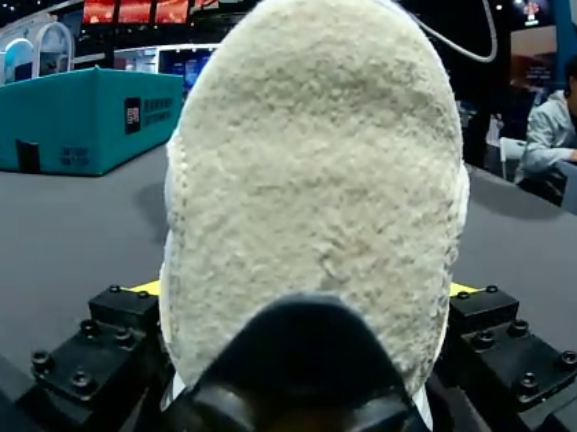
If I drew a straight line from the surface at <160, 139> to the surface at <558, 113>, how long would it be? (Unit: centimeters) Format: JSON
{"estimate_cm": 162.6}
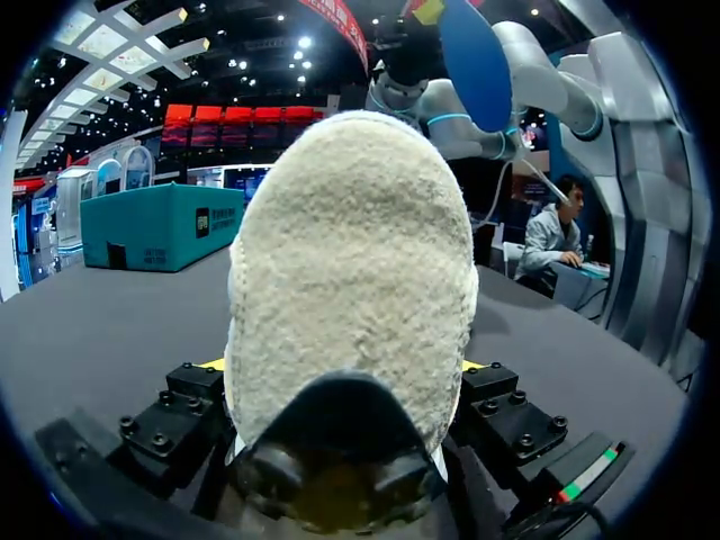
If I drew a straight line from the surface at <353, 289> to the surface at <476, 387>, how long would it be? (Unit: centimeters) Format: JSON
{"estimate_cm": 5.5}
